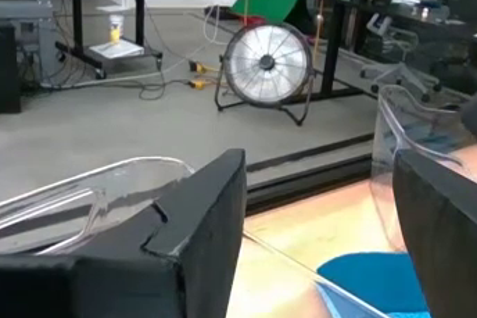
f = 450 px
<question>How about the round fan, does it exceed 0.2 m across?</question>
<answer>Yes.</answer>
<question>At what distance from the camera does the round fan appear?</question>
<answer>2.4 m.</answer>
